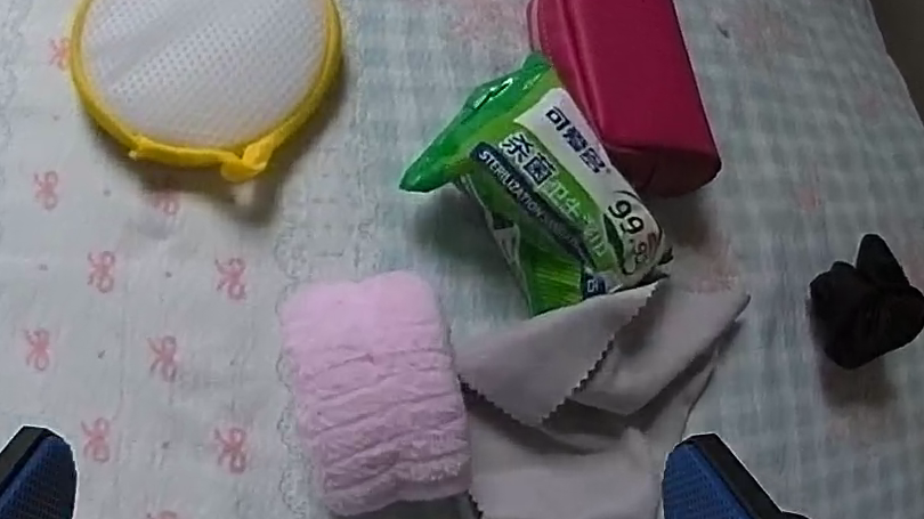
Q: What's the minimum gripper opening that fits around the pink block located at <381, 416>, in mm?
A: The pink block located at <381, 416> is approximately 48 millimeters in width.
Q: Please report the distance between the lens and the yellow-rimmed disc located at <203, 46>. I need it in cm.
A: Relative to the camera, the yellow-rimmed disc located at <203, 46> sits at a depth of 26 centimeters.
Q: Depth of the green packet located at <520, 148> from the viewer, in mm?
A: From the viewpoint of this photo, the green packet located at <520, 148> is 234 millimeters away.
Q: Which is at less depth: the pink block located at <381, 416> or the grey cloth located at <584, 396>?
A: Of the pink block located at <381, 416> and the grey cloth located at <584, 396>, the shallower in depth is the pink block.
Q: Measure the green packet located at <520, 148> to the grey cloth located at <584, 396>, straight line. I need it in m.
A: distance from the green packet located at <520, 148> to the grey cloth located at <584, 396> is roughly 0.09 meters
